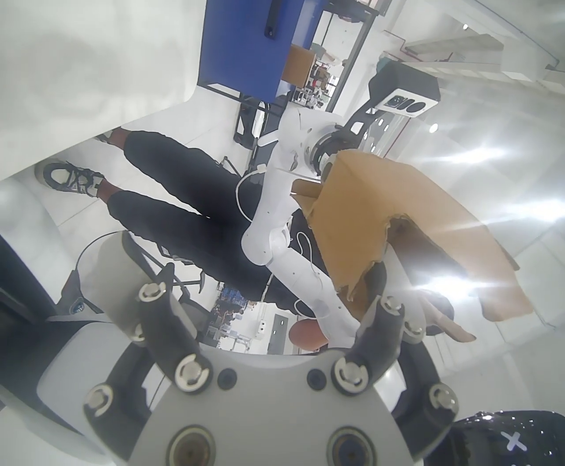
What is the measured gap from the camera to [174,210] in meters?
0.813

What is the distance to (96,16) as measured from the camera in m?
0.188

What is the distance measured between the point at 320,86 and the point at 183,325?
5588 millimetres

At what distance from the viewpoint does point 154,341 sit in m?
0.067

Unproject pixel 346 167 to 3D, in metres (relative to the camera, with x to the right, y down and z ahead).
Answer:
(0.052, -0.047, 0.153)

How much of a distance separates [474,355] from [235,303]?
16.996 ft

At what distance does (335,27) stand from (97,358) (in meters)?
6.674

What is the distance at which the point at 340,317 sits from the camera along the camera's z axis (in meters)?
0.482

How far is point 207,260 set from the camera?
2.613 feet

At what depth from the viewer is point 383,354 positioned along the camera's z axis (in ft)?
0.210

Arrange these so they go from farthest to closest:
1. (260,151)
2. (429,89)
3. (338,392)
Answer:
1. (260,151)
2. (429,89)
3. (338,392)

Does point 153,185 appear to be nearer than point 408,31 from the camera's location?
Yes

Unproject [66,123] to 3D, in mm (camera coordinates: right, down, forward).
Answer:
(-226, -118, 212)

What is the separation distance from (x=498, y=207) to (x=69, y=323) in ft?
18.979

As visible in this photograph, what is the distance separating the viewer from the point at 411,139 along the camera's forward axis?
19.197ft

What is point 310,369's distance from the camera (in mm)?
60

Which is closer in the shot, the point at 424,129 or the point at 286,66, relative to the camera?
the point at 286,66

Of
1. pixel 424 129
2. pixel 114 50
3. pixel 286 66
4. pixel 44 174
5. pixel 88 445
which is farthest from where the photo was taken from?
pixel 424 129

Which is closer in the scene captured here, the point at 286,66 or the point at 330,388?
the point at 330,388

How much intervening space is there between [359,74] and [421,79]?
7.469 m

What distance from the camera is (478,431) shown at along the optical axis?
0.305 m

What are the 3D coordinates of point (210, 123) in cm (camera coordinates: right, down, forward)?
(-68.1, -116.3, 221.1)

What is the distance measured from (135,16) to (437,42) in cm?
781.8
